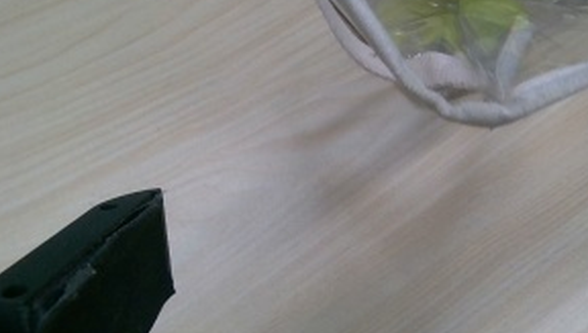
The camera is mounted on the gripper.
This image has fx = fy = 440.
- i need the depth for the spot at (x=270, y=15)
Round it.
- 26 centimeters
- What's the distance to the spot at (x=235, y=17) from the camera position? Round it.
- 27 centimeters
- Along the viewing direction, how far away is the spot at (x=221, y=260)? Round it.
- 20 centimeters
- Distance of the spot at (x=542, y=131) relative to the spot at (x=235, y=17)? Round it.
- 18 centimeters
- Work out how far the spot at (x=437, y=133) is from the camera's viewpoint. Round it.
- 22 centimeters
